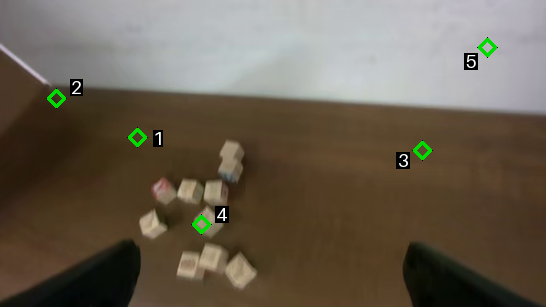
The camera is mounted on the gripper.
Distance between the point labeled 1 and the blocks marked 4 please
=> About 32.2 centimeters apart.
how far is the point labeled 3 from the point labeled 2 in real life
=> The distance is about 101.0 centimeters.
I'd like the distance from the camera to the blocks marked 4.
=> 43.8 centimeters from the camera.
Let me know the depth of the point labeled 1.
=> The camera is 64.3 centimeters from the point labeled 1.
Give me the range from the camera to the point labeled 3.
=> 44.9 centimeters, roughly.
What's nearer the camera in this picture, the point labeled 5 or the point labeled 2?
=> The point labeled 5 is closest.
